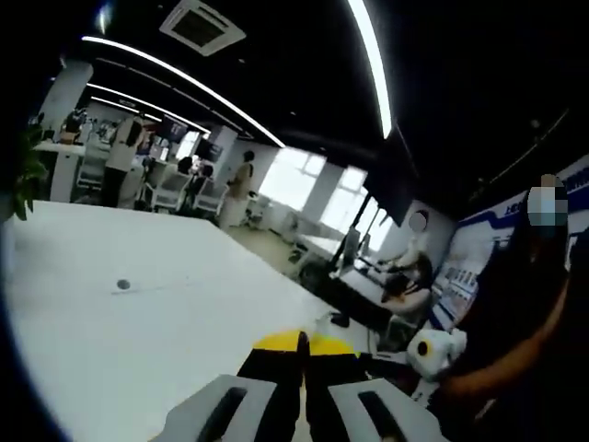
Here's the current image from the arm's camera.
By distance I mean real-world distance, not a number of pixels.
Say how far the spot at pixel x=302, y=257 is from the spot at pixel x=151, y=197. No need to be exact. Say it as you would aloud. seven feet
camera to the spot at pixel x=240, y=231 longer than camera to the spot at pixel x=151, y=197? yes
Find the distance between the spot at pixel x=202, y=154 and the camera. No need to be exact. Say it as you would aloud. nine feet
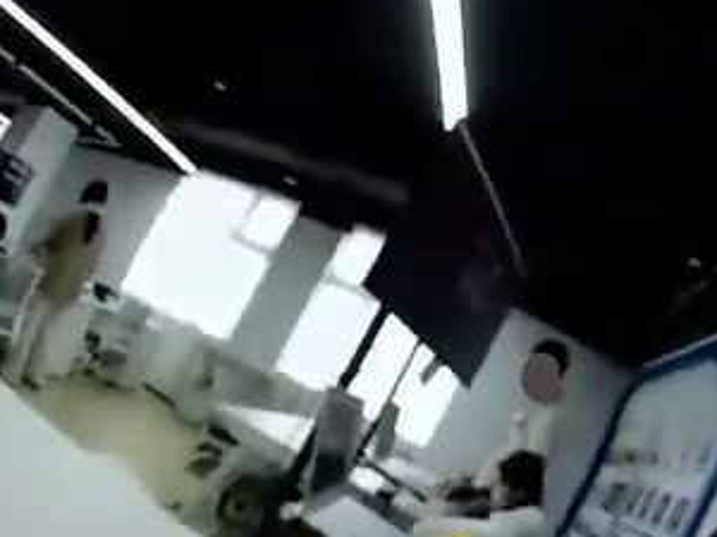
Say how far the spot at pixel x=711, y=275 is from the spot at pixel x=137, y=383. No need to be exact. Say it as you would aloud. seventeen feet
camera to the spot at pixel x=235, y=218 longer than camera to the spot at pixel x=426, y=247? yes
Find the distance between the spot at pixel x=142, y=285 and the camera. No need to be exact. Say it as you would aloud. seventeen feet
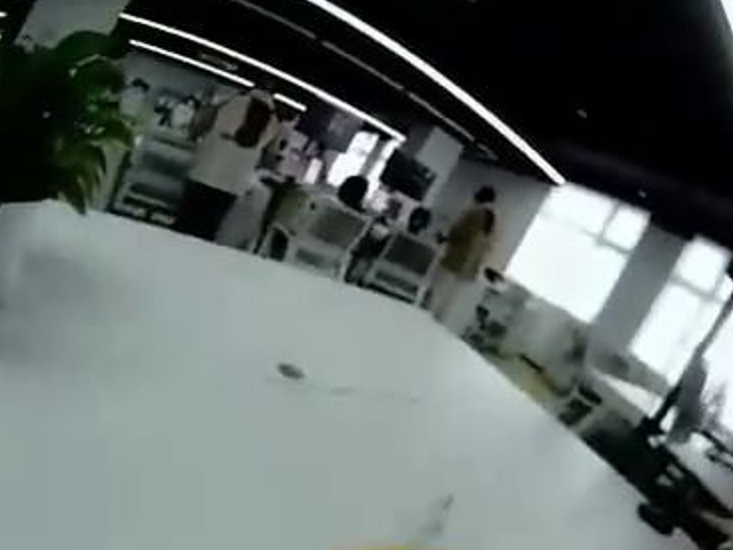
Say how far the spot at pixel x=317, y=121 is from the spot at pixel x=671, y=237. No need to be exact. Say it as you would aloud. thirteen feet
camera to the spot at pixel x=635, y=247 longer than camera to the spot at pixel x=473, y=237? yes
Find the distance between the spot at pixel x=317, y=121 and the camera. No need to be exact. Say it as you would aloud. eleven feet
